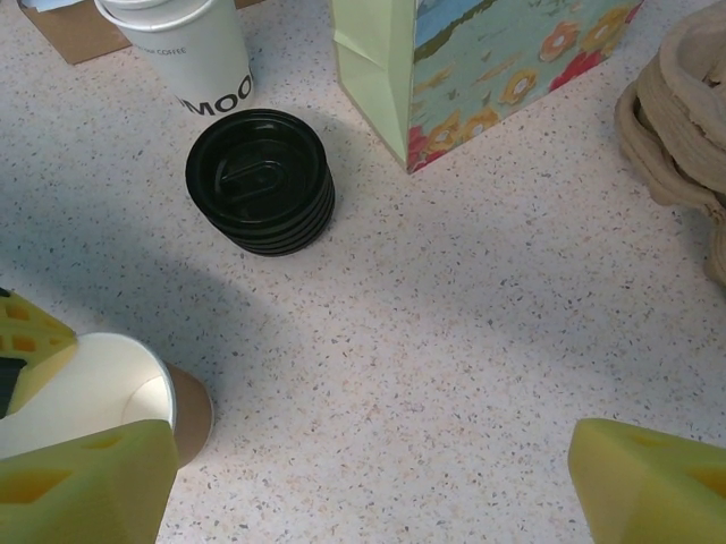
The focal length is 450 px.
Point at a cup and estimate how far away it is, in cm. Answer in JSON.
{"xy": [115, 371], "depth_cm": 26.4}
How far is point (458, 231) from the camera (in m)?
0.34
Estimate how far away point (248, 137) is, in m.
0.31
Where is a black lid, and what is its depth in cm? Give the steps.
Position in the image: (258, 175)
Edges: (201, 209), (314, 134)
Size in the image = √((314 − 201)² + (209 − 134)²) = 136 px
True size ≈ 8.9 cm
Depth = focal length × true size ÷ size in the image = 450 × 8.9 ÷ 136 = 29.4 cm
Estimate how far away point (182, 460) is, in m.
0.26
